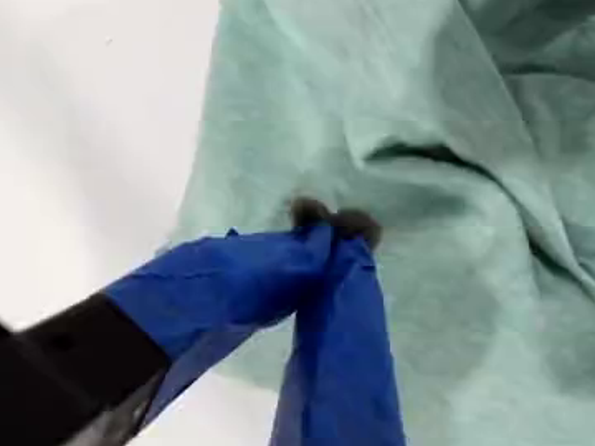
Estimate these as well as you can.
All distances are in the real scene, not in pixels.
The distance from the spot at pixel (45, 50) to the spot at pixel (98, 266) is 3.6 in.
Measured point to point, the spot at pixel (14, 293) and the spot at pixel (144, 218) are 2.8 in apart.
The photo places the spot at pixel (98, 266) at a depth of 12.8 in.
The distance from the camera to the spot at pixel (45, 50) is 13.3 in.
Relative to the camera, the spot at pixel (144, 218) sits at a depth of 12.5 in.
The scene depth at the spot at pixel (14, 293) is 13.5 in.
The estimated distance from the spot at pixel (15, 314) to the spot at pixel (136, 139) is 3.7 in.
